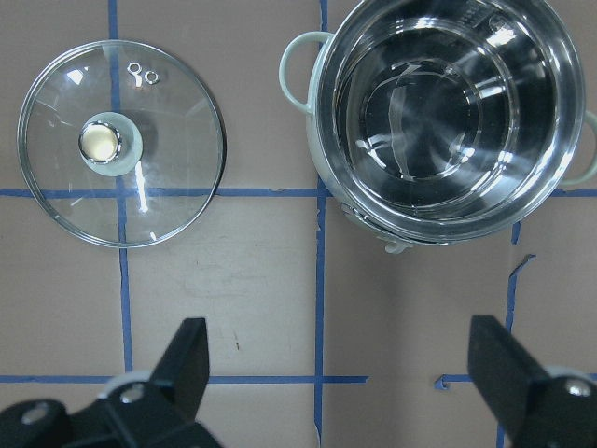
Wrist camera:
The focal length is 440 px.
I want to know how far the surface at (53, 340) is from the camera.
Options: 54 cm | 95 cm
54 cm

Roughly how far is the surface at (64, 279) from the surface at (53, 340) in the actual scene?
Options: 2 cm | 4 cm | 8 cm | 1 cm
8 cm

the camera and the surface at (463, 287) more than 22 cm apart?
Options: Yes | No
Yes

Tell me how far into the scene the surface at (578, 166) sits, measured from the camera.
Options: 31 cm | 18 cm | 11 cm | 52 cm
52 cm

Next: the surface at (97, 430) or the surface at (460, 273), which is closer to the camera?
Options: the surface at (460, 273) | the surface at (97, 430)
the surface at (97, 430)

